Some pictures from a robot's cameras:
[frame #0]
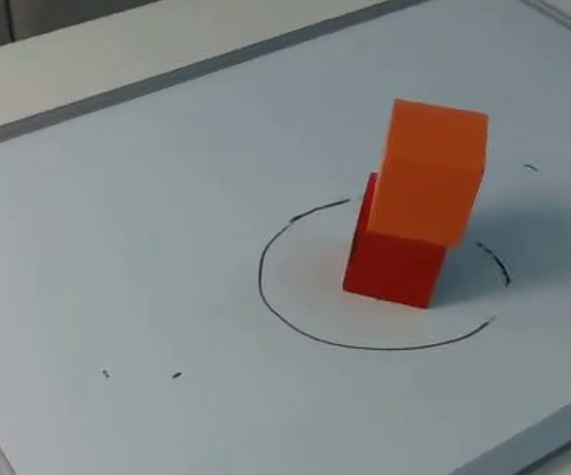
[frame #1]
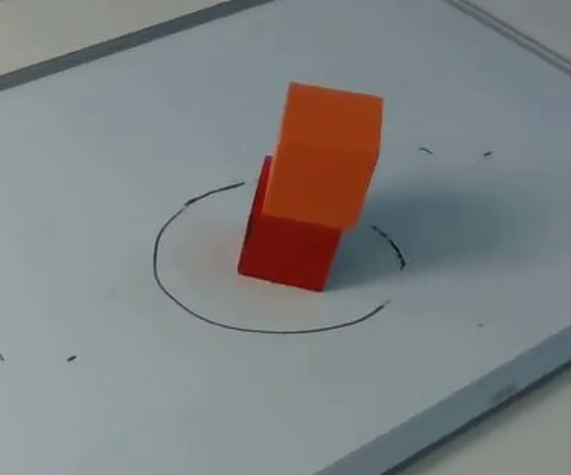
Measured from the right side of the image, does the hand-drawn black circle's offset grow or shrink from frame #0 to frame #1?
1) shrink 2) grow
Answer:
2
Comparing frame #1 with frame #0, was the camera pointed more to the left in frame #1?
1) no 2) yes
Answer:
1
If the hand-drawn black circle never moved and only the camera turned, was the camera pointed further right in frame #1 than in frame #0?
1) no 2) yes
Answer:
2
